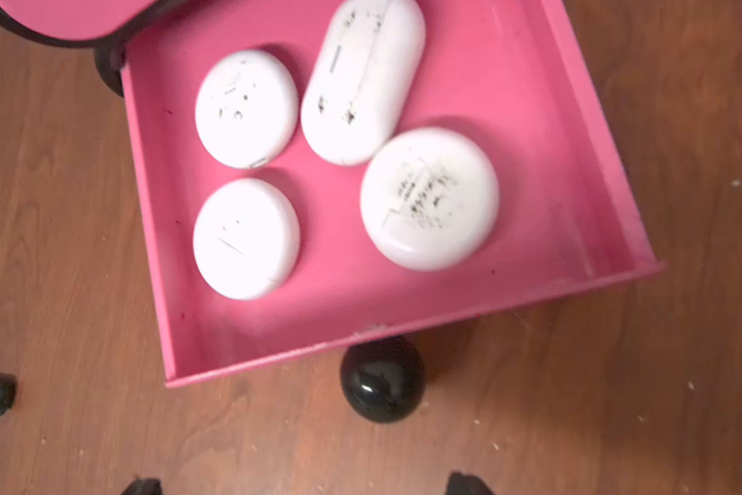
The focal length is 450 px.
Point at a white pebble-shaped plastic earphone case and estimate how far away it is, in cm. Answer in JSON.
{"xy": [372, 50], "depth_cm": 17.2}
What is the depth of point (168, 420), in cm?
22.9
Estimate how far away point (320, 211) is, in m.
0.202
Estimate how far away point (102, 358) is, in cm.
25.2
